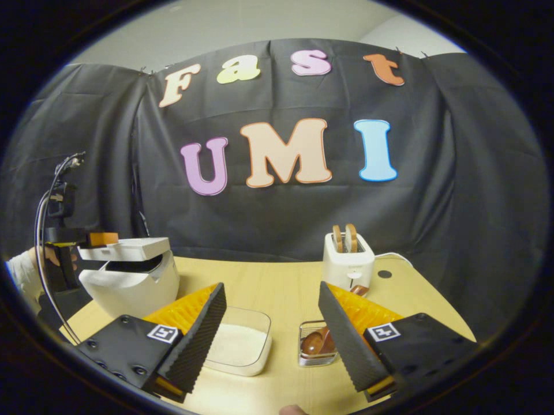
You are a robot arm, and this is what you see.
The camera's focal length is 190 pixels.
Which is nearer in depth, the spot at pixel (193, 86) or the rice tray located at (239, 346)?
The rice tray located at (239, 346).
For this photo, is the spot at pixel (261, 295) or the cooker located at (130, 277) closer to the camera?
The cooker located at (130, 277).
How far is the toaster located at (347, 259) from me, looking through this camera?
16.5 in.
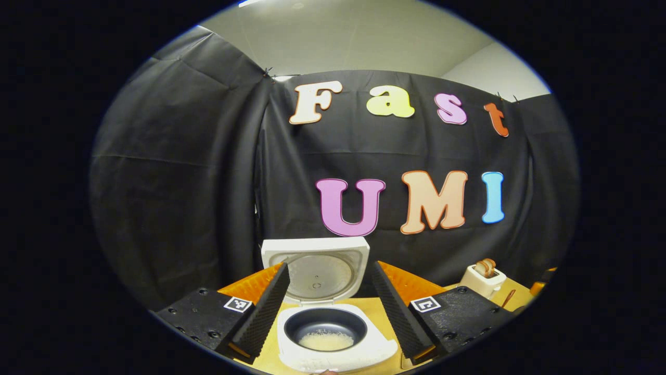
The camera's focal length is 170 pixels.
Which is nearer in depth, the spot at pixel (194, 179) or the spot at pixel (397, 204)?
The spot at pixel (194, 179).
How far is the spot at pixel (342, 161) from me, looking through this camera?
27.9 in.
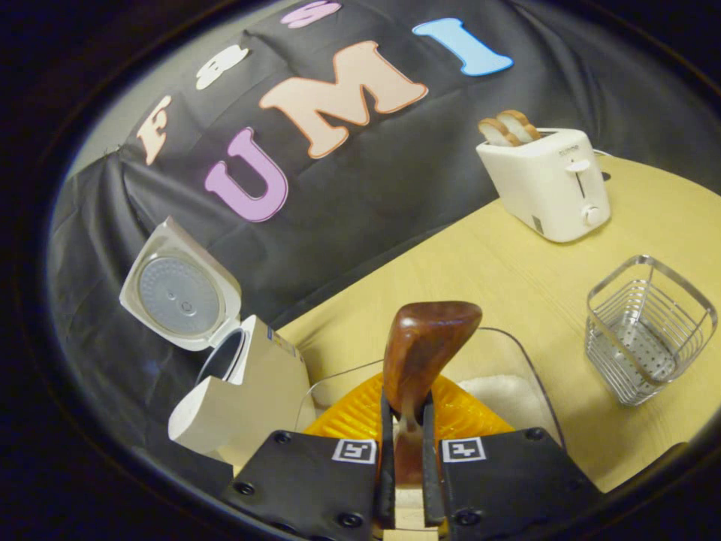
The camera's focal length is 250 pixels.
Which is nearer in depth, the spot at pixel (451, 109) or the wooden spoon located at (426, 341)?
The wooden spoon located at (426, 341).
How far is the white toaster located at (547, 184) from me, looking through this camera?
8.4 in.
